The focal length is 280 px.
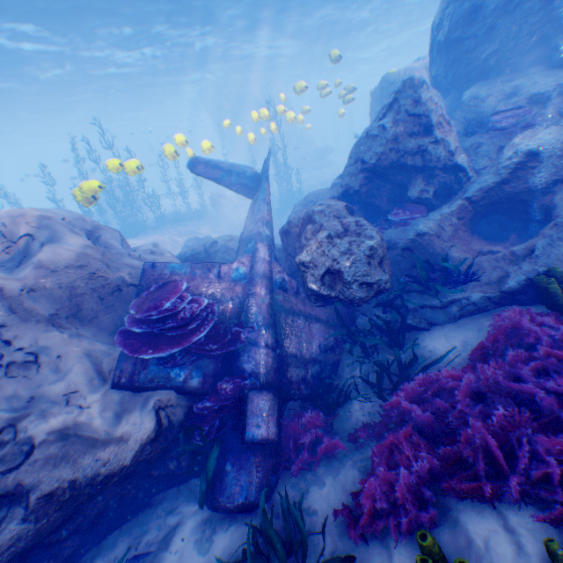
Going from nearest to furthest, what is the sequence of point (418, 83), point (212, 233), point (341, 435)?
1. point (341, 435)
2. point (418, 83)
3. point (212, 233)

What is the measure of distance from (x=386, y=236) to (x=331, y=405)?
15.1 ft

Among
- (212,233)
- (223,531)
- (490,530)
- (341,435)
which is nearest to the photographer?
(490,530)

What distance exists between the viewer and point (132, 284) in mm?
6594

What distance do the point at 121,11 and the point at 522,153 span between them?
21632mm

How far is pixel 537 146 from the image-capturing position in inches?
250

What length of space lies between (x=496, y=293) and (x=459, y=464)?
139 inches

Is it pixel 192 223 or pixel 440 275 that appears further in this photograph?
pixel 192 223

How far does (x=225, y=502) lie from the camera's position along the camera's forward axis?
4.37 meters

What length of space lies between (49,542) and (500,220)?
11.5 metres

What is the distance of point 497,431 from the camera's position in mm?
3186

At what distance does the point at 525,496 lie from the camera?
285cm

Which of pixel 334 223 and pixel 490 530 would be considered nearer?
pixel 490 530

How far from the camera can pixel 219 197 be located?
955 inches

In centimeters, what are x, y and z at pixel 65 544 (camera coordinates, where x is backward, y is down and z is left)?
(-423, 394, 324)

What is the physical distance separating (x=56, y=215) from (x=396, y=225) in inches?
333

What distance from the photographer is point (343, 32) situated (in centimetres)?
2764

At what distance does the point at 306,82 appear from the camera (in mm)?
48438

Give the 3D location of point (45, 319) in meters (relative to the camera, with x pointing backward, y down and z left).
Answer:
(-5.05, 0.69, 4.24)

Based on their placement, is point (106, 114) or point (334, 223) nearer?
point (334, 223)

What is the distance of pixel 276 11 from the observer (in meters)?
20.3

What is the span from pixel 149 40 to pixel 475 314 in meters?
26.9

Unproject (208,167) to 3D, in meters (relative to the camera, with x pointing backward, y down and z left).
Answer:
(-9.62, -3.90, 2.48)
